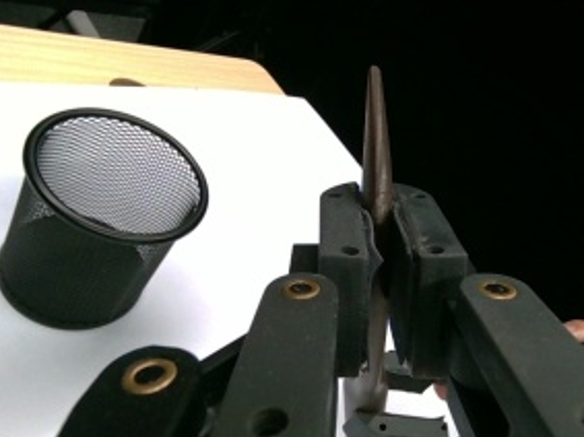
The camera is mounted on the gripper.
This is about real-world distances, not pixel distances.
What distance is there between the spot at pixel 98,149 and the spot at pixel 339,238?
Just about 22.7 cm.
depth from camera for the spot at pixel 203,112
Maybe 48.3 cm.
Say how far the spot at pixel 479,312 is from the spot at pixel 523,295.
My estimate is 1.0 cm.
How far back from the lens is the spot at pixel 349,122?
141.6 cm, roughly.
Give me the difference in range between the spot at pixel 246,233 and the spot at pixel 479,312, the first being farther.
Roughly 33.9 cm.
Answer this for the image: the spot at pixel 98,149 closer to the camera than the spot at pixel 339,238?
no
